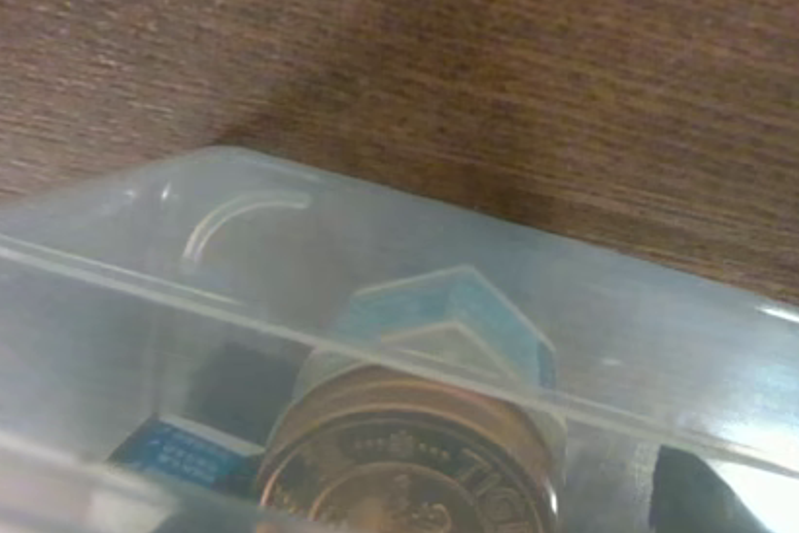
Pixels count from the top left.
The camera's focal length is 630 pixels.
### How far forward along the gripper's pointing direction does the container seen at 129,300 sit relative to the gripper's fingertips? A rough figure will do.
Around 2 inches to go.

### If I wanted my jaws lined up with the container seen at 129,300, how far would I slide sideways? A rough figure will do.
It comes to 3 inches to the left.

